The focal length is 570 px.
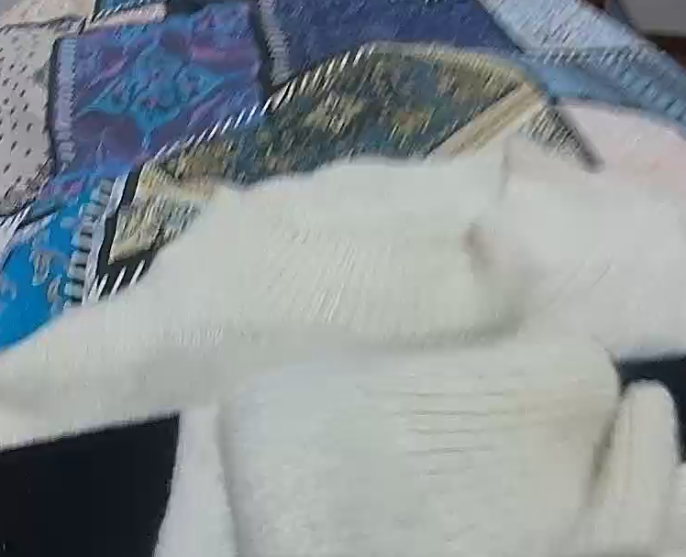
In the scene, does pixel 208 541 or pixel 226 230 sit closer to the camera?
pixel 208 541

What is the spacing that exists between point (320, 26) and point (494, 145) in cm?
29.4

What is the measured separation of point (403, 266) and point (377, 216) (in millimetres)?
26

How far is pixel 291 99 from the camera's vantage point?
13.85 inches

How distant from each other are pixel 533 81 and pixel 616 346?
0.640 ft

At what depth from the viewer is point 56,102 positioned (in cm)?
43.6

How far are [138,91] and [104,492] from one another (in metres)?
0.36

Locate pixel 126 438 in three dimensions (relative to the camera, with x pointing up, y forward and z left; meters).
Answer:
(-0.050, 0.169, 0.071)

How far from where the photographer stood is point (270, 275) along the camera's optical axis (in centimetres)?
19.5

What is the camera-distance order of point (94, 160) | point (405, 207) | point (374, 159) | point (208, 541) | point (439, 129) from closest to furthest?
point (208, 541) < point (405, 207) < point (374, 159) < point (439, 129) < point (94, 160)

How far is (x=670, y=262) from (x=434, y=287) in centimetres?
9.3

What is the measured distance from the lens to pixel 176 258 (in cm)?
20.9

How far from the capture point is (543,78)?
313 mm

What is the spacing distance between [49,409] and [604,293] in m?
0.20

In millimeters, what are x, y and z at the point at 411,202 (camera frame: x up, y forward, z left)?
(29, 209, -25)

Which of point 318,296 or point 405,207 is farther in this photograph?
point 405,207

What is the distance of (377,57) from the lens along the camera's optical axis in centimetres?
34.1

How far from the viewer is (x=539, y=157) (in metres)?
0.21

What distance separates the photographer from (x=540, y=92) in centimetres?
29.6

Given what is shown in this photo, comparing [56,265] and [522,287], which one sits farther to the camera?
[56,265]

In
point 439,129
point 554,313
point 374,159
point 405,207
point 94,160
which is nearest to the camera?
point 554,313

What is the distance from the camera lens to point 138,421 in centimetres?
17.3

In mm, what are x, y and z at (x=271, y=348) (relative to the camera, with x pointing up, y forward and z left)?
(-22, 180, 23)
